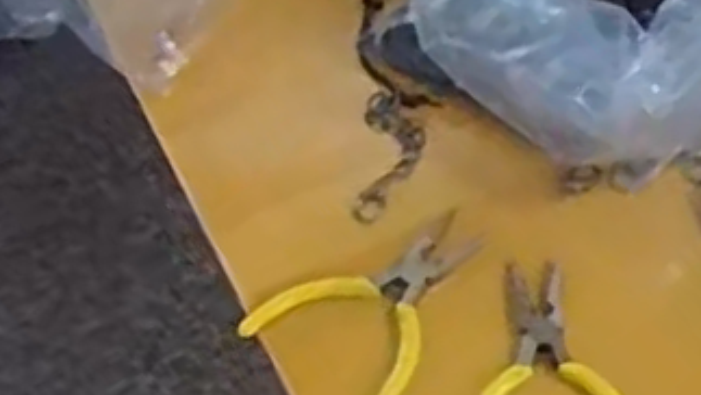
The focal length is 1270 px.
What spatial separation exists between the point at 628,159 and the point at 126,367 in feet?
2.204

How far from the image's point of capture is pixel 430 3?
63.1cm

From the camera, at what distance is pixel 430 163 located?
2.046 feet

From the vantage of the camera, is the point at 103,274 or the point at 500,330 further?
the point at 103,274

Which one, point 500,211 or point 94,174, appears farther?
point 94,174

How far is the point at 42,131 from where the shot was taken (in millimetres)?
1332

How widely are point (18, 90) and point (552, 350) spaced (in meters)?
0.942

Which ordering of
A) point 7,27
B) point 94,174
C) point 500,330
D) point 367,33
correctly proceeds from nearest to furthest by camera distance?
point 500,330, point 367,33, point 7,27, point 94,174

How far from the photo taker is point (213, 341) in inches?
45.77

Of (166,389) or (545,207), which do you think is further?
(166,389)

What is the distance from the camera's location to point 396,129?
0.643m

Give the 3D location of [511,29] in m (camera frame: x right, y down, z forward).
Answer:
(0.077, -0.080, 0.602)

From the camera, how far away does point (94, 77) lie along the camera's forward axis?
1.343 meters

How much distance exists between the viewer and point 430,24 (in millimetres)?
633

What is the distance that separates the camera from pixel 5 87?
1357 millimetres

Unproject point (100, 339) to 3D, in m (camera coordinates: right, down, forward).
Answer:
(-0.227, 0.130, 1.172)

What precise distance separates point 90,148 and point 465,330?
815mm

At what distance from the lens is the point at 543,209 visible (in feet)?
1.952

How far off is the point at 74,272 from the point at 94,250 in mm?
28

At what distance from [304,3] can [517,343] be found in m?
0.262

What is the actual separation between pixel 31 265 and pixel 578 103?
79.8 centimetres

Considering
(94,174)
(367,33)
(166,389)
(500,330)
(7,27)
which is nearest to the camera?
(500,330)

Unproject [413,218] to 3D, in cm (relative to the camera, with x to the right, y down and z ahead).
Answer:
(3.0, 1.0, 60.6)
